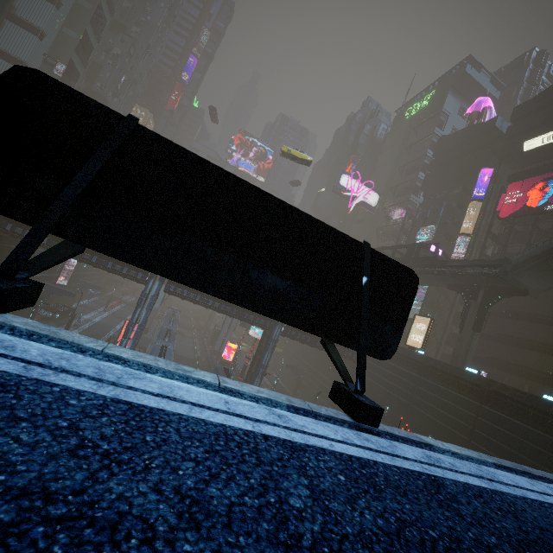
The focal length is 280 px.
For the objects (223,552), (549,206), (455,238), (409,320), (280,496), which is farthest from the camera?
(455,238)

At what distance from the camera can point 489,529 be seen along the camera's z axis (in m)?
2.33

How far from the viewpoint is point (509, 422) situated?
771 inches

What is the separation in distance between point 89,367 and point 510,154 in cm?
5540

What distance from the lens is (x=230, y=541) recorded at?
127 centimetres

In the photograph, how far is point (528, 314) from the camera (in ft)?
104

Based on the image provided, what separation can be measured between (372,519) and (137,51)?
91.9 metres

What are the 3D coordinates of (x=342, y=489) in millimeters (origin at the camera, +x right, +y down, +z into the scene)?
(488, 1574, 2043)

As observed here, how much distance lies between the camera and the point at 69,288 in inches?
1725

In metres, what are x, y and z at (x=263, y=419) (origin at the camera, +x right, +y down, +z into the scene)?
(-0.13, 1.39, 2.69)

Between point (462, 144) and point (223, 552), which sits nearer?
point (223, 552)

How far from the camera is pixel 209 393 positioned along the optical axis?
9.32 feet

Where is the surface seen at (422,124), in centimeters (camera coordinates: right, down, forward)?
(3853, -3990, 7275)

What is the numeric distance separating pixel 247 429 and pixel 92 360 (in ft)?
5.10

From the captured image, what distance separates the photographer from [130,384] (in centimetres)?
233

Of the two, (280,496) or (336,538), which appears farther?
(280,496)

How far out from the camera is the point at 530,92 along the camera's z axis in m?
76.3

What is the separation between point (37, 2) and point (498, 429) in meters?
80.4

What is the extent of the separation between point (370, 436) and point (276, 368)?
56.5 meters

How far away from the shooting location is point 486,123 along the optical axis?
46.7 m

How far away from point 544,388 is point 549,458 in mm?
13370

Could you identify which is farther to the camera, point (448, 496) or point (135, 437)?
point (448, 496)

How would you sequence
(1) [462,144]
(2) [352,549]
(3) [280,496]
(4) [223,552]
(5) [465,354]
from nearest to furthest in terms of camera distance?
(4) [223,552] < (2) [352,549] < (3) [280,496] < (5) [465,354] < (1) [462,144]
